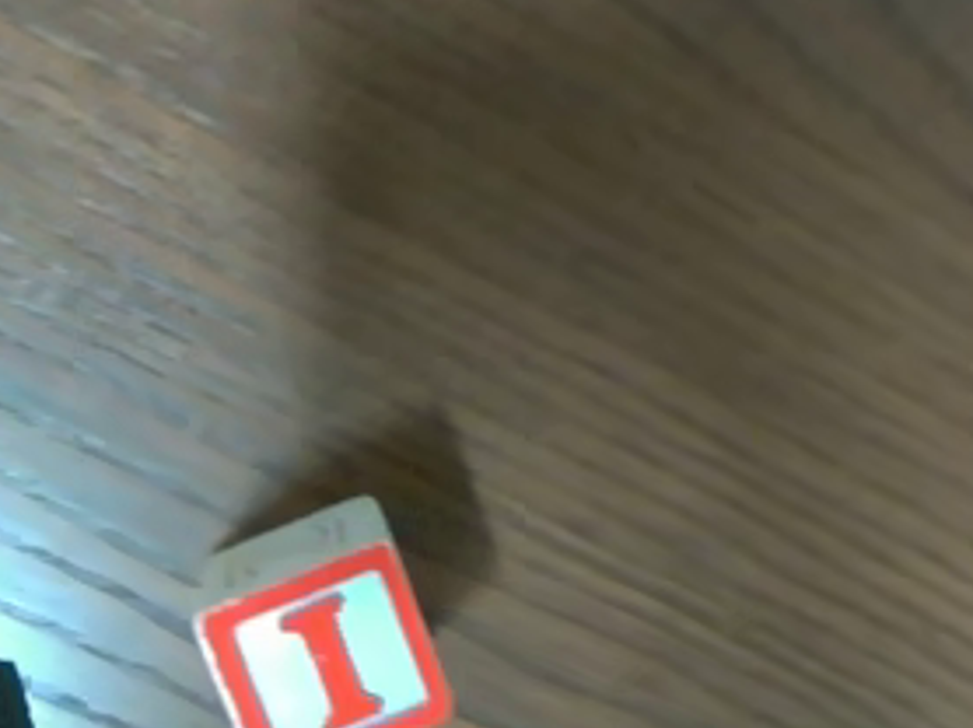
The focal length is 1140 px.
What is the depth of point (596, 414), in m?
0.20
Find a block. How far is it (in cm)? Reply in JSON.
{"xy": [313, 635], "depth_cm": 16.4}
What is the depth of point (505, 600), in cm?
20.3
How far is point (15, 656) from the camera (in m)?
0.18
